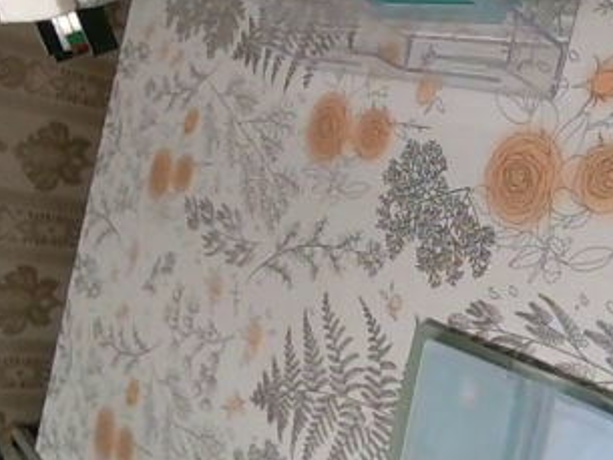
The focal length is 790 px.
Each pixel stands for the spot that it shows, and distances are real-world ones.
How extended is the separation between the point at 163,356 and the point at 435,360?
0.921 ft

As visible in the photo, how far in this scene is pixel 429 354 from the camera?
0.339 m

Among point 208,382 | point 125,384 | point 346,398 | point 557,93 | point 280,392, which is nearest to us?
point 557,93

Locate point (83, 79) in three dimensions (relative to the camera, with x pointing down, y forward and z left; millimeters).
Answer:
(-149, 784, 218)

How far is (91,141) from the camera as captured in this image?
2.625 ft

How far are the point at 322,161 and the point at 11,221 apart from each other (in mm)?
440

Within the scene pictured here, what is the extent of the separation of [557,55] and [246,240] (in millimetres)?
246

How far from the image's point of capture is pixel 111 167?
2.310 feet

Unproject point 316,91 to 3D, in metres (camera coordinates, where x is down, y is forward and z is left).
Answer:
(-0.081, 0.454, -0.006)

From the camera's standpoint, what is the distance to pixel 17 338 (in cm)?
79.5

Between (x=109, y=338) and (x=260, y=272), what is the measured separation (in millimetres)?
224

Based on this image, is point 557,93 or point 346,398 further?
point 346,398

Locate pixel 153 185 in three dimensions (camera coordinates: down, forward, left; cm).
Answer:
(-3.5, 62.5, 11.8)

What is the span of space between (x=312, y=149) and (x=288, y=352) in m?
0.114

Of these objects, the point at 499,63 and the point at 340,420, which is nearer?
the point at 499,63

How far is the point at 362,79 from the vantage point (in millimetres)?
419

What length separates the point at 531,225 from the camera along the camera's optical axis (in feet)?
1.030

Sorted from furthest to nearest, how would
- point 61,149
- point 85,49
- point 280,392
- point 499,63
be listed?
point 61,149 → point 280,392 → point 499,63 → point 85,49

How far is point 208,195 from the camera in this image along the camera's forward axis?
1.793 ft

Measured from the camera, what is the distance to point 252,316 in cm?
48.1

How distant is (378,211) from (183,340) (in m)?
0.209

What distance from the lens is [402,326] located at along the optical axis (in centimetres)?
37.0

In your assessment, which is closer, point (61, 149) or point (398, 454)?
point (398, 454)
